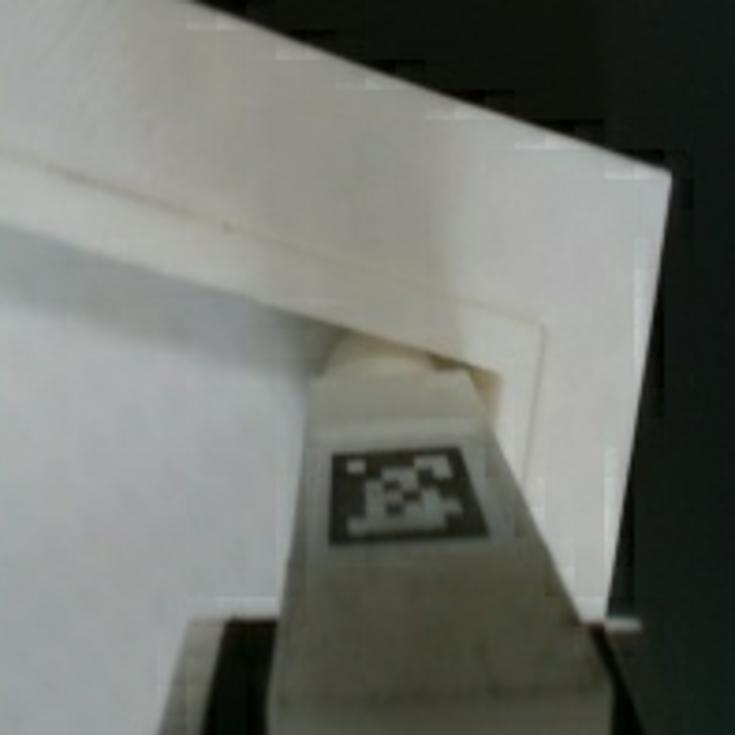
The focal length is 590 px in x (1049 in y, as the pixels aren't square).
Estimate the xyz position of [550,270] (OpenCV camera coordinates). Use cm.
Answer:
(3.5, -1.0, 11.2)

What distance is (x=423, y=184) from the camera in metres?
0.108

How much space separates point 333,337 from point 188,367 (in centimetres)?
3.4

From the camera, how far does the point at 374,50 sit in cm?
13.2

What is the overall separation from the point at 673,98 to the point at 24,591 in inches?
6.58

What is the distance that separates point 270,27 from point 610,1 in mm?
77

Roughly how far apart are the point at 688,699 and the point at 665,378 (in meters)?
0.053

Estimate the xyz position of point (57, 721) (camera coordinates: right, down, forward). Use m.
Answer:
(-0.077, 0.050, 0.149)

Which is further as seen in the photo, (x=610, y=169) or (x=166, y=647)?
(x=166, y=647)

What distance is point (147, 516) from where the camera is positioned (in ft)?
0.466

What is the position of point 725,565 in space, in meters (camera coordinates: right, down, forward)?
(0.093, 0.029, 0.154)

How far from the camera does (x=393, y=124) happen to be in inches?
4.18

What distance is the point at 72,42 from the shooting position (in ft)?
0.335

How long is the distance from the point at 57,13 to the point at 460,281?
0.248 ft

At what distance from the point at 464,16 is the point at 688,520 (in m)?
0.092

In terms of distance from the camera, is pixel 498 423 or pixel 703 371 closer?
pixel 498 423

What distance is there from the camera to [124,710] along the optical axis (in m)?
0.149

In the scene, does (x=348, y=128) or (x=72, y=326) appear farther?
(x=72, y=326)

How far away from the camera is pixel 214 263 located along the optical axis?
108 millimetres

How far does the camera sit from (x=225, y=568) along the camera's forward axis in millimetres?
145

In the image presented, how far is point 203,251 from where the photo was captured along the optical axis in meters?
0.108
